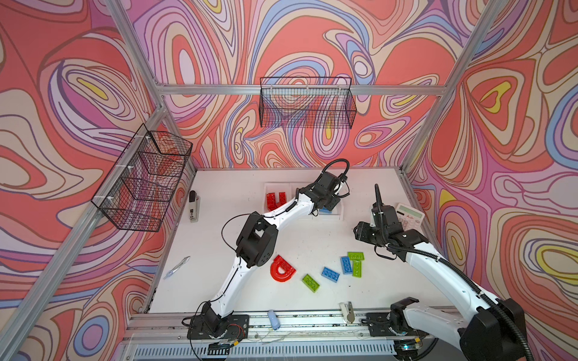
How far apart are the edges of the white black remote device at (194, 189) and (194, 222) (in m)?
0.17
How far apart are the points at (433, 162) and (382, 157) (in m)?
0.26
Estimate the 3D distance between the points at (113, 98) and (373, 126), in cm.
105.3
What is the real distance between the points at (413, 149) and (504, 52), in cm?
52.2
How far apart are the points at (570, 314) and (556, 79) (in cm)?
57.5
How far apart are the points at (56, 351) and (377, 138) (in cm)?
135.8
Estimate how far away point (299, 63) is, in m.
0.87
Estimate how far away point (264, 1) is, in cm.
73.7
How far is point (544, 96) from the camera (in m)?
0.58
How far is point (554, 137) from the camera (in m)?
0.56
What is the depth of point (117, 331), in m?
0.70
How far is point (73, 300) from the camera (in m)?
0.57
